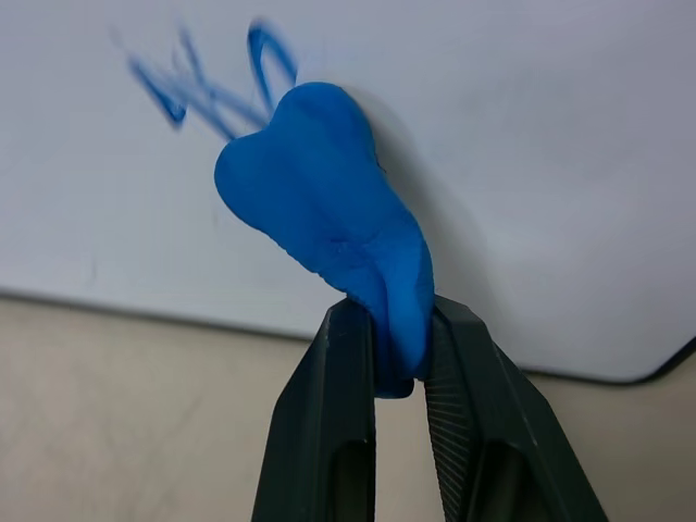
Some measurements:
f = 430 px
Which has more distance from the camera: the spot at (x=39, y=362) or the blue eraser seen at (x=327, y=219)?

The farther one is the spot at (x=39, y=362).

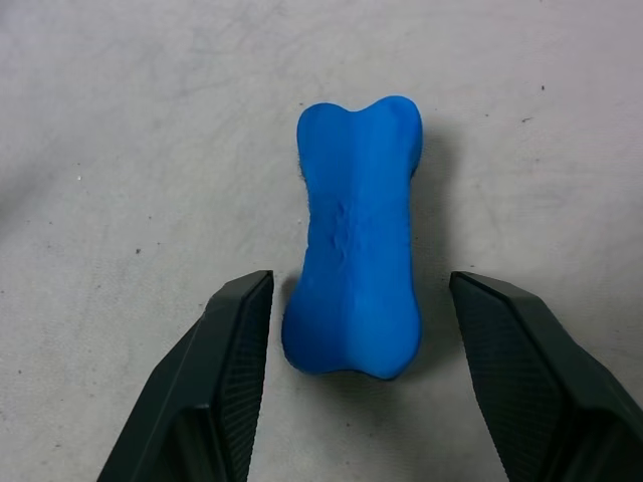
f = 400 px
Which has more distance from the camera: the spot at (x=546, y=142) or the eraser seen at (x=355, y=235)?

The farther one is the spot at (x=546, y=142).

